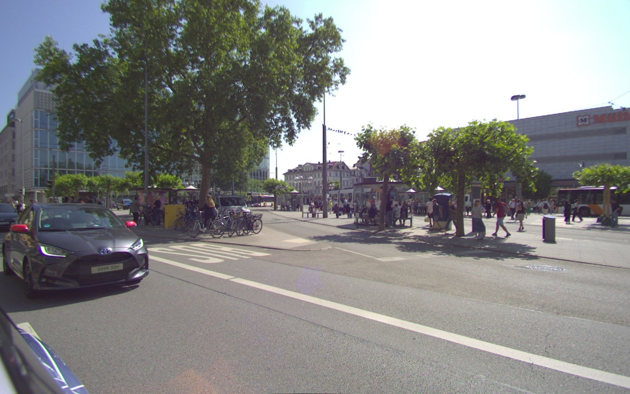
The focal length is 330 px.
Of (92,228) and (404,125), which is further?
(404,125)

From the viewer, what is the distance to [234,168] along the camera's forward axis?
24.7 meters

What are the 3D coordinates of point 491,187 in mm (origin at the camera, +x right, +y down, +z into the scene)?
(8905, -399, 16046)

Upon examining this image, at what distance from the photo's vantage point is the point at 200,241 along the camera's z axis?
13.1m

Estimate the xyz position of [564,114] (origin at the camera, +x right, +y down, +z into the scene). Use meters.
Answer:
(46.74, -14.61, 60.22)

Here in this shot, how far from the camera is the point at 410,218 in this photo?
68.5ft

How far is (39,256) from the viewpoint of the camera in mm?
5422

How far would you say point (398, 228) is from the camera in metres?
19.8

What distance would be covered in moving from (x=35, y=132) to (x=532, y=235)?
91.6 metres

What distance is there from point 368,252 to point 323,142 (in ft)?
64.6

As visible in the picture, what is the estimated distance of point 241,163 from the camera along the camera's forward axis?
30159mm

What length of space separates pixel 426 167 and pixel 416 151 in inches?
38.9

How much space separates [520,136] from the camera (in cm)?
1325

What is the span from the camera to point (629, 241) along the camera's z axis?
13768mm

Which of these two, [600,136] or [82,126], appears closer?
[82,126]

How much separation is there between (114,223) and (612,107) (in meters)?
75.5

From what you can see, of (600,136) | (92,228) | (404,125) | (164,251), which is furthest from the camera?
(600,136)

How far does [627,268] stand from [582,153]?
56527mm

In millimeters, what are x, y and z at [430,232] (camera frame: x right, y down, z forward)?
(6363, 1866, 17236)

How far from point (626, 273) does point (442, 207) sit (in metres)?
9.87

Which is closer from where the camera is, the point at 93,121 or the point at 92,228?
the point at 92,228

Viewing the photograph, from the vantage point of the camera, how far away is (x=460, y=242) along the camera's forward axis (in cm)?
1293

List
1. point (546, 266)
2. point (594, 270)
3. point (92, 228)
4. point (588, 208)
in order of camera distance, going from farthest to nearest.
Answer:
point (588, 208) → point (546, 266) → point (594, 270) → point (92, 228)
